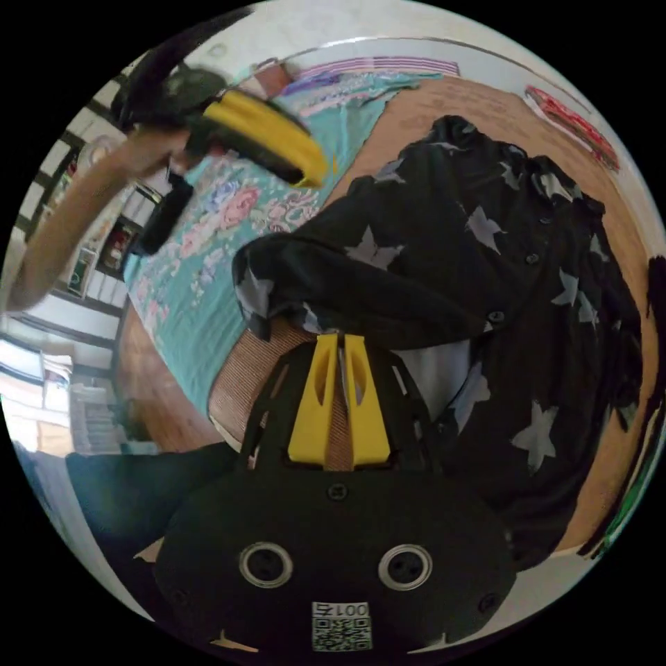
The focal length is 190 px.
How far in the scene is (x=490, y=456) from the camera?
12.7cm

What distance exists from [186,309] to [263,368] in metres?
0.232

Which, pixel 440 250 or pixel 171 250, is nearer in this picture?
pixel 440 250

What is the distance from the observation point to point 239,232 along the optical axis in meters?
0.306

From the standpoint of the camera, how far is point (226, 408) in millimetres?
209

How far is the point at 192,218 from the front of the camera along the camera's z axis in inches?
16.36

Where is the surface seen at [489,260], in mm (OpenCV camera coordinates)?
(176, -89, 166)

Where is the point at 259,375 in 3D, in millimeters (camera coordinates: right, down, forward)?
(-82, 40, 207)

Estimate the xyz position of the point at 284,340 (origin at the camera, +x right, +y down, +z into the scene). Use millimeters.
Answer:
(-55, 0, 215)

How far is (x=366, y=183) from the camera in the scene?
227 mm

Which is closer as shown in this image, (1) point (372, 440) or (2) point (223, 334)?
(1) point (372, 440)

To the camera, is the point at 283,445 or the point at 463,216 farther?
the point at 463,216

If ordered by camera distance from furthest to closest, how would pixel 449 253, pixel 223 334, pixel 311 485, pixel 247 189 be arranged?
pixel 247 189, pixel 223 334, pixel 449 253, pixel 311 485

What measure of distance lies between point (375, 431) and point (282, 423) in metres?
0.035

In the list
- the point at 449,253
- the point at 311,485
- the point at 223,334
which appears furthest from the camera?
the point at 223,334

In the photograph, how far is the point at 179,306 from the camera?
12.36 inches

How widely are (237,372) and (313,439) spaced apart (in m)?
0.187

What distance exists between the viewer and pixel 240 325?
0.241 metres

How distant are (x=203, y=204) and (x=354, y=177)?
458mm

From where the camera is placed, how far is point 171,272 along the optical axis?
372 millimetres

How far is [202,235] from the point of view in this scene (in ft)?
1.177

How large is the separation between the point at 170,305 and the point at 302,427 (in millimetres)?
444

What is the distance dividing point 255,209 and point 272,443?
0.401 m
